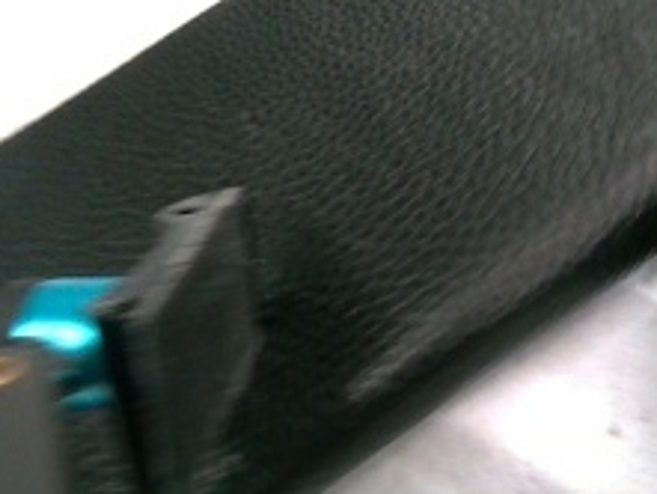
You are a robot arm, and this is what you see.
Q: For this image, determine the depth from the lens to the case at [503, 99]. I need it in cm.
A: The case at [503, 99] sits about 9.8 cm away.
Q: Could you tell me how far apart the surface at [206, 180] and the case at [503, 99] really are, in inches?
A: approx 2.0 in
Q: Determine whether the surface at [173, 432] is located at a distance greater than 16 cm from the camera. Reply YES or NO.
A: NO.
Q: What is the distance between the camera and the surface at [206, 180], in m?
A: Its depth is about 0.111 m.
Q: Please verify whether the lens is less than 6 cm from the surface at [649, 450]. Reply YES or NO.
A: NO.
